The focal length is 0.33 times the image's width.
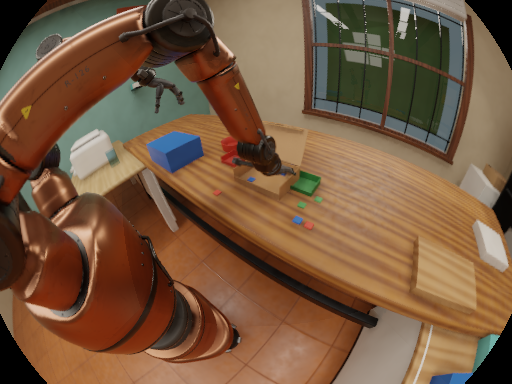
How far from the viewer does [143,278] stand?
0.269 m

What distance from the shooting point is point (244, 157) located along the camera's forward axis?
0.376 metres

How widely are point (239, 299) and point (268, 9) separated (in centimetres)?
325.5

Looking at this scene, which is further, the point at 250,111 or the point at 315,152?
the point at 315,152

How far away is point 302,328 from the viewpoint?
808 millimetres

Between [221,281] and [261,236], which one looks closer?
[261,236]

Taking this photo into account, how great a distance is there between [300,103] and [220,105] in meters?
2.207

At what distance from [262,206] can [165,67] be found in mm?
3042

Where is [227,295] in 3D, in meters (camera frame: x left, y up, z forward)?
(0.198, -0.719, 1.025)

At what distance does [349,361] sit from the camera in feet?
1.559

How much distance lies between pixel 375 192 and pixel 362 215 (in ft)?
0.587

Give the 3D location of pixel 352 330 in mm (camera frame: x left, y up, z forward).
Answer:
(-629, -903, 725)

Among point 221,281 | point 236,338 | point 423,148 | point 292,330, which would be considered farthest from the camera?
point 423,148

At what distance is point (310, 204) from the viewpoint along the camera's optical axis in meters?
0.581

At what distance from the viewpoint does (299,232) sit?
0.492 metres

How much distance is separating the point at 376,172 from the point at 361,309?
0.927 metres

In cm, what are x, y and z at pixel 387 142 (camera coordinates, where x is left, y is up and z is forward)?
(-159.4, 60.0, 158.1)

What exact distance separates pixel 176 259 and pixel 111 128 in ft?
7.344

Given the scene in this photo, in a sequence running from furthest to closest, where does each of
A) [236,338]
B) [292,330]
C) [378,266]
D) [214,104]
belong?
[292,330]
[236,338]
[378,266]
[214,104]

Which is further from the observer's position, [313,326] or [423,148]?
[423,148]

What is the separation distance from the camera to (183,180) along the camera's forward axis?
2.456ft

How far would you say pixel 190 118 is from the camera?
178.1cm

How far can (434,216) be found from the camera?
1.478 ft
